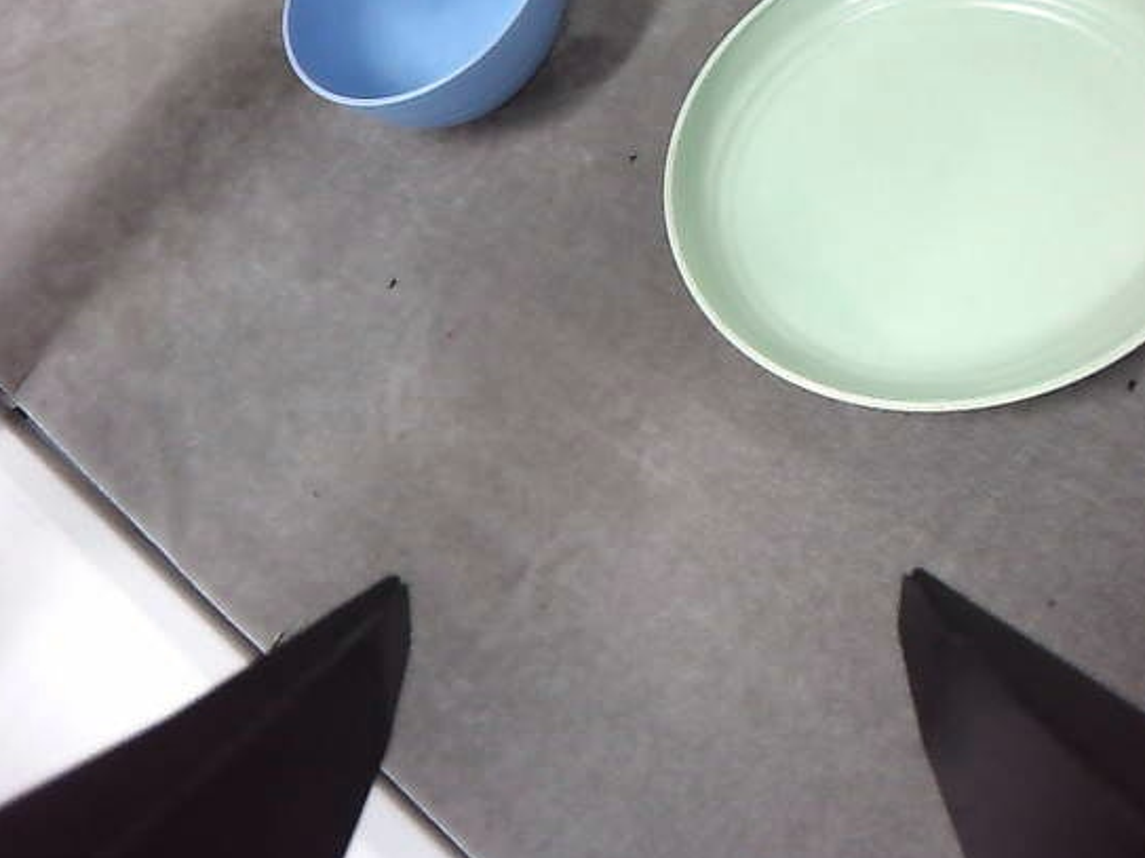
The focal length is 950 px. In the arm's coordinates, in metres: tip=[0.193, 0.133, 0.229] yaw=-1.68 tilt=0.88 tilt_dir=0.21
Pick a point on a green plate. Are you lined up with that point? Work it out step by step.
Green plate: at (962, 163)
Spot straight below the gripper: (886, 745)
Error right in the picture ~ 0.050 m
Error up in the picture ~ 0.204 m
Picture right, in the arm's axes = (cos(yaw), sin(yaw)) = (cos(-1.68), sin(-1.68)) = (-0.109, -0.994)
Picture up, in the arm's axes = (-sin(yaw), cos(yaw)) = (0.994, -0.109)
Move = error right * picture right + error up * picture up = 0.050 * (-0.109, -0.994) + 0.204 * (0.994, -0.109) = (0.197, -0.072) m
Target = tip + move = (0.193, 0.133) + (0.197, -0.072) = (0.390, 0.061) m
Distance to move = sqrt(0.197**2 + (-0.072)**2) = 0.210 m
Lined up (within 0.02 m)? 0.210 >= 0.02, so no
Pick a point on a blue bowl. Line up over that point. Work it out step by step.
Blue bowl: at (418, 30)
Spot straight below the gripper: (886, 745)
Error right in the picture ~ -0.190 m
Error up in the picture ~ 0.329 m
Picture right, in the arm's axes = (cos(yaw), sin(yaw)) = (cos(-1.68), sin(-1.68)) = (-0.109, -0.994)
Picture up, in the arm's axes = (-sin(yaw), cos(yaw)) = (0.994, -0.109)
Move = error right * picture right + error up * picture up = -0.190 * (-0.109, -0.994) + 0.329 * (0.994, -0.109) = (0.348, 0.153) m
Target = tip + move = (0.193, 0.133) + (0.348, 0.153) = (0.541, 0.286) m
Distance to move = sqrt(0.348**2 + 0.153**2) = 0.380 m
Lined up to begin with (within 0.02 m)? 0.380 >= 0.02, so no
